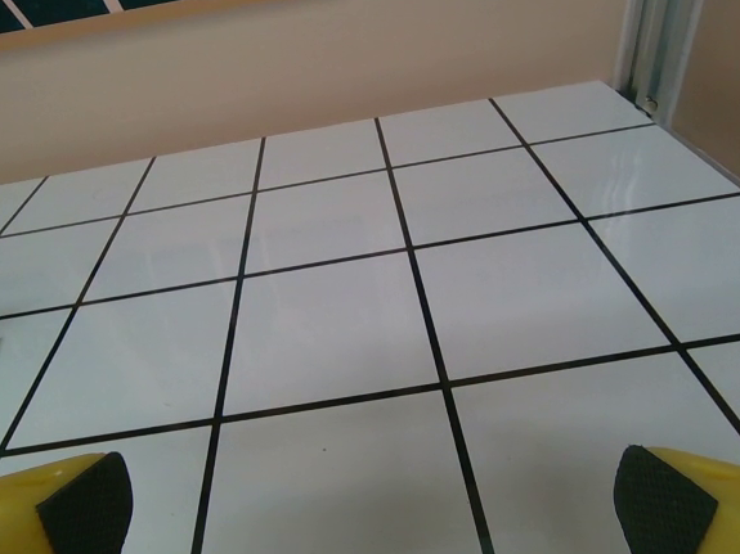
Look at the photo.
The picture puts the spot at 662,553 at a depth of 3.2 inches.
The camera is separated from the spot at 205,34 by 16.4 inches.
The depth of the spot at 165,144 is 18.2 inches.
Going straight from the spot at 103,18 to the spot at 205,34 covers 3.1 inches.
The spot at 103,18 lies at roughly 15.9 inches from the camera.
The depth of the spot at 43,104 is 17.2 inches.
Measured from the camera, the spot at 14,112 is 17.2 inches away.
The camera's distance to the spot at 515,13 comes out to 16.9 inches.
